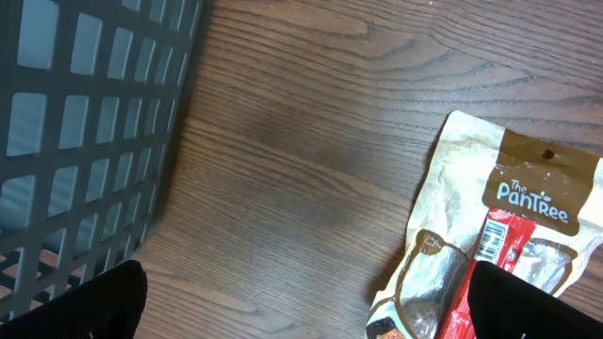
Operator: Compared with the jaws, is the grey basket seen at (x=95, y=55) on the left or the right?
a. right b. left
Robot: b. left
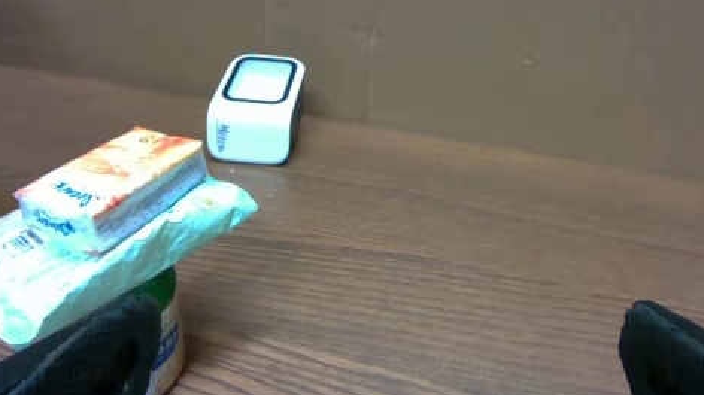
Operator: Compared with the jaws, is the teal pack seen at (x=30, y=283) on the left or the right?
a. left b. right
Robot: a. left
